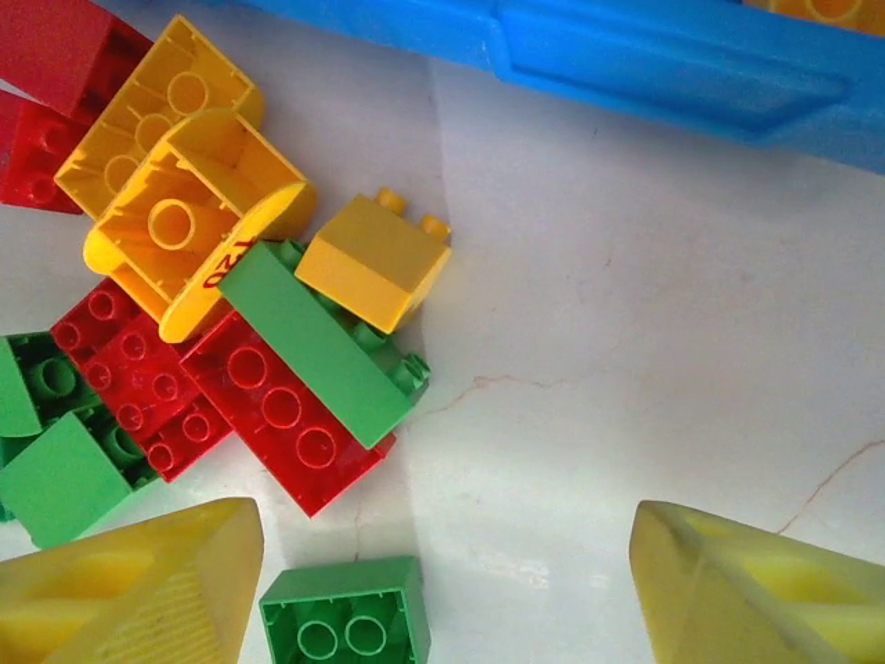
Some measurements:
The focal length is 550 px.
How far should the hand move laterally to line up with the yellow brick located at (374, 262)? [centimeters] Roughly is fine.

Just about 2 cm to the left.

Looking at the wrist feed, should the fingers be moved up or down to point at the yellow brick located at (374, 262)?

Go up to aim at the yellow brick located at (374, 262).

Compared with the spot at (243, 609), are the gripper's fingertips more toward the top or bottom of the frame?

The gripper's fingertips are closer to the top edge than the spot at (243, 609).

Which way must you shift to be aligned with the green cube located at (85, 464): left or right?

Confirmed: left.

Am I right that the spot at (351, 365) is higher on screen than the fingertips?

Yes.

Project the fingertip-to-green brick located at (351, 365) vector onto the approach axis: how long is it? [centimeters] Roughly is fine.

6 cm in the pointing direction.

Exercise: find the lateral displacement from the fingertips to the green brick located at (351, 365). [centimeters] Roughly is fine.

3 cm to the left, approximately.

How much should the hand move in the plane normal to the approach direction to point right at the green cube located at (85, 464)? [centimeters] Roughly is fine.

Aligning the claw with the green cube located at (85, 464) in the gripper's frame takes 11 cm to the left and 4 cm down.

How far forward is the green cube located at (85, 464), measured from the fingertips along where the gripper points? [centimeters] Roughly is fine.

About 6 cm, forward only.

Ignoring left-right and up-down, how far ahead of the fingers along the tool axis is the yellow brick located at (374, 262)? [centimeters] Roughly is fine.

Roughly 7 cm.

